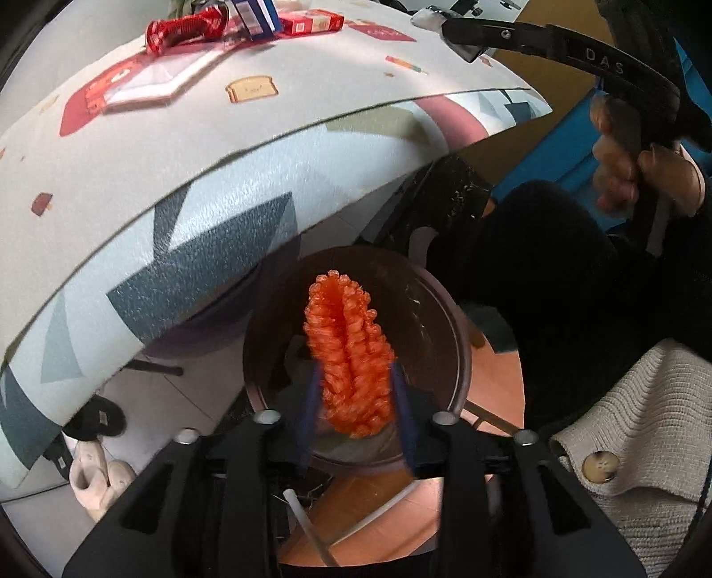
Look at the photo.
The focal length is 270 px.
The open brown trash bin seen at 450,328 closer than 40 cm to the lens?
yes
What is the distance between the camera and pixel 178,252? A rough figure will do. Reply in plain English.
The picture puts pixel 178,252 at a depth of 12 cm.
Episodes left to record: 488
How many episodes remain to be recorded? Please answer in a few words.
488 episodes
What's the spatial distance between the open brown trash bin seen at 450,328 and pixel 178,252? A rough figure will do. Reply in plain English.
The distance from the open brown trash bin seen at 450,328 to pixel 178,252 is 30 cm.
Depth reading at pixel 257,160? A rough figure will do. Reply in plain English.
The distance between the lens and pixel 257,160 is 14 cm.
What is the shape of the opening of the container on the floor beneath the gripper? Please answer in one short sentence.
The opening of the container is round.
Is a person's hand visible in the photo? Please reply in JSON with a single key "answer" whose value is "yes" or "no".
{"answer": "yes"}
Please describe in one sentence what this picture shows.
A gripper holds a bumpy orange object above an open container beside a table with a patterned covering, while a person's hand grips a black handheld device at the right.
